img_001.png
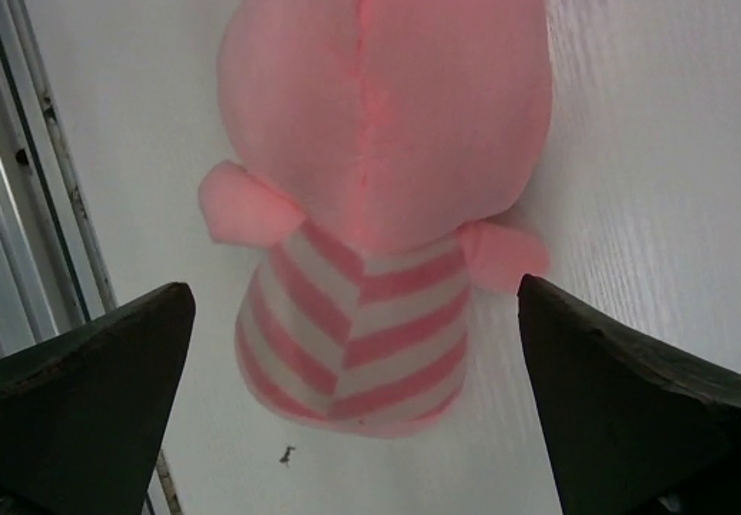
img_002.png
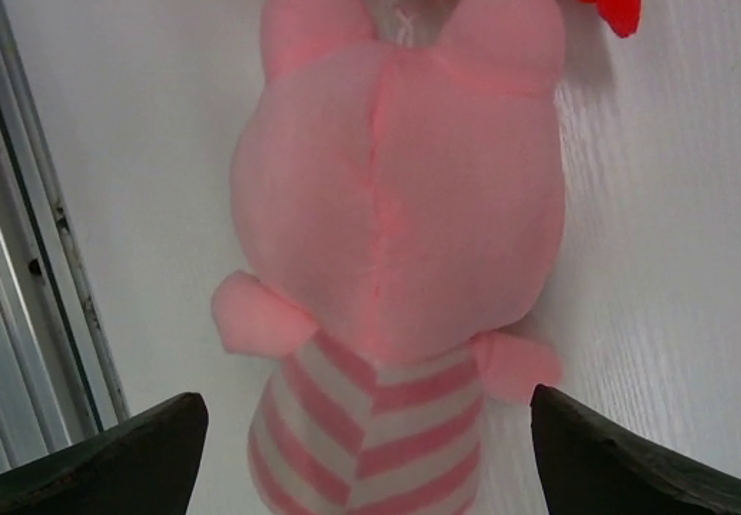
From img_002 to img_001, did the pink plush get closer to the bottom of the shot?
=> no
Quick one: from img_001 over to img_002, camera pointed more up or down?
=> up
